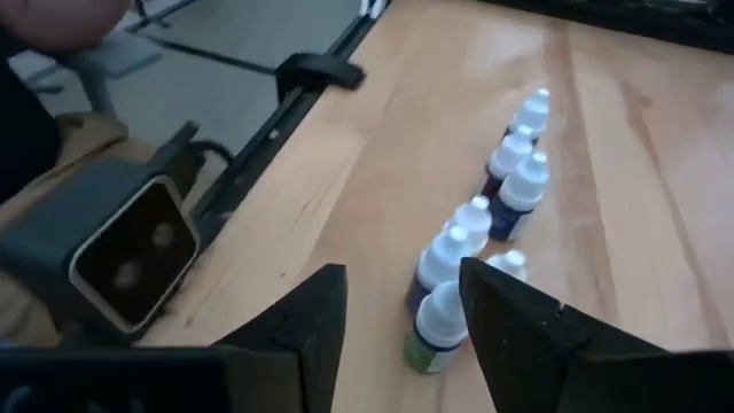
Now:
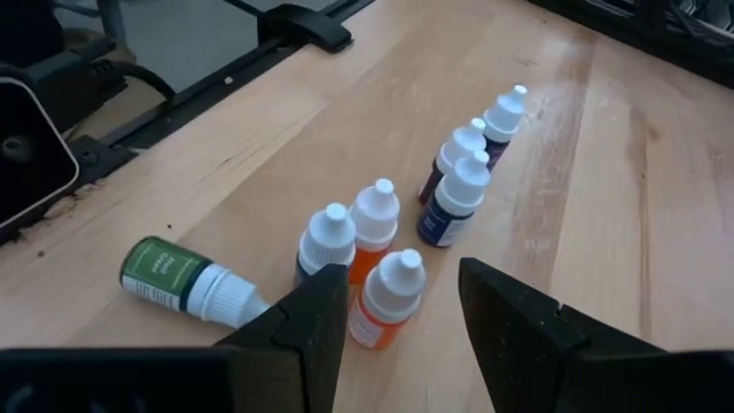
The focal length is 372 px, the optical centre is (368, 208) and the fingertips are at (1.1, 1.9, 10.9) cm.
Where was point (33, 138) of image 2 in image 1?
[169, 224]
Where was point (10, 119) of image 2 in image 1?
[152, 213]
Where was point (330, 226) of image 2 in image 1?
[455, 243]
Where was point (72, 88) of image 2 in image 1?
[178, 173]
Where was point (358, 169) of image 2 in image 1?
[417, 190]
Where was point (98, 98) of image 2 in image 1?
[192, 176]
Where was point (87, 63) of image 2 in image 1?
[185, 148]
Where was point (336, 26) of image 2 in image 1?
[348, 64]
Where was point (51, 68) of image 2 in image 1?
[165, 160]
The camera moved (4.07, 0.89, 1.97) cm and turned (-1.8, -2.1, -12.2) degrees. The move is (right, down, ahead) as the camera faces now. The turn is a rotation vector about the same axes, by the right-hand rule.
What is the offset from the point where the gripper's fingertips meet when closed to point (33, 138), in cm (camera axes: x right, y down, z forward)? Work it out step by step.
In image 1: (169, 224)
Lens distortion: small
Corrected for the turn = (169, 224) rotated by (1.8, 2.1, 12.2) degrees = (188, 172)
Disparity in x = 188 − 33 = 155 px
Pixels from centre = 188 − 368 = -180 px
Depth = (focal length × move right − pixels from centre × move ahead) / disparity = (372 × 4.07 − (-180) × 1.97) / 155 = (1514.04 − (-354.6)) / 155 = 1868.64 / 155 = 12.1 cm
Right of the camera = (x − centre x) × depth / focal length = (33 − 368) × 12.1 / 372 = -10.9 cm
Down from the camera = (y − centre y) × depth / focal length = (138 − 208) × 12.1 / 372 = -2.3 cm
Offset = (right, down, depth) − fingertips = (-10.9, -2.3, 12.1) − (1.1, 1.9, 10.9) = (-12.0, -4.2, 1.2) cm
Between the fingers? no
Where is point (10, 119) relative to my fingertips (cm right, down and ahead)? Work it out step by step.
In image 1: (152, 213)
Lens distortion: small
Corrected for the turn = (152, 213) rotated by (1.8, 2.1, 12.2) degrees = (174, 158)
Disparity in x = 174 − 10 = 164 px
Pixels from centre = 174 − 368 = -194 px
Depth = (focal length × move right − pixels from centre × move ahead) / disparity = (372 × 4.07 − (-194) × 1.97) / 164 = (1514.04 − (-382.18)) / 164 = 1896.22 / 164 = 11.6 cm
Right of the camera = (x − centre x) × depth / focal length = (10 − 368) × 11.6 / 372 = -11.2 cm
Down from the camera = (y − centre y) × depth / focal length = (119 − 208) × 11.6 / 372 = -2.8 cm
Offset = (right, down, depth) − fingertips = (-11.2, -2.8, 11.6) − (1.1, 1.9, 10.9) = (-12.3, -4.7, 0.7) cm
Between the fingers? no
